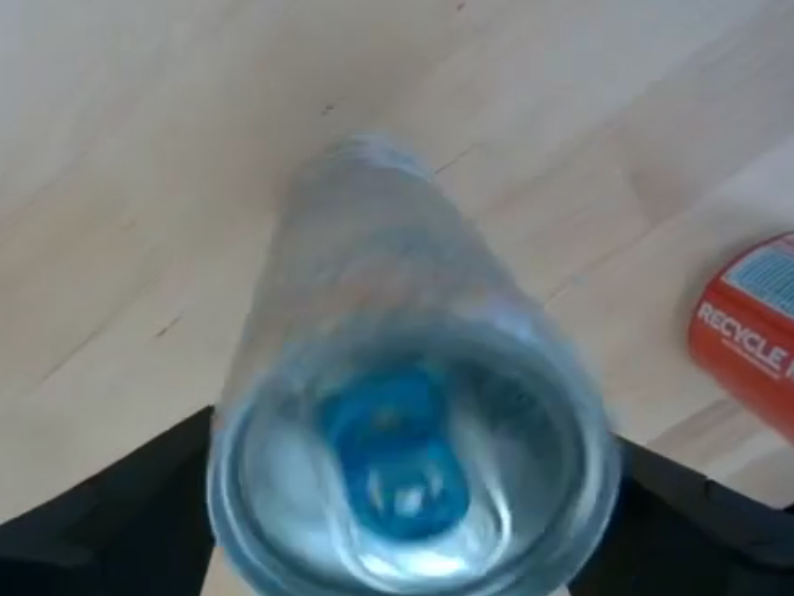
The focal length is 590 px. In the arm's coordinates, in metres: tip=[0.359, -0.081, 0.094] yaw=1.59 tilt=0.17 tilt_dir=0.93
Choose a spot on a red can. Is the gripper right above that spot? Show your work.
Red can: pixel (791, 328)
Going straight down, the gripper lands at: (371, 429)
Gap right in the image ≈ 0.149 m
Gap up in the image ≈ -0.017 m (as if seen from straight overhead; perspective puts the point's pixel above the landing spot)
Image right, in the arm's axes = (cos(yaw), sin(yaw)) = (cos(1.59), sin(1.59)) = (-0.019, 1.000)
Image up, in the arm's axes = (-sin(yaw), cos(yaw)) = (-1.000, -0.019)
Move = gap right × image right + gap up × image up = 0.149 × (-0.019, 1.000) + (-0.017) × (-1.000, -0.019) = (0.014, 0.149) m
Goal = tip + move = (0.359, -0.081) + (0.014, 0.149) = (0.373, 0.068) m
Length of the move = √(0.014² + 0.149²) = 0.150 m
Lined up (within 0.02 m)? 0.150 ≥ 0.02, so no
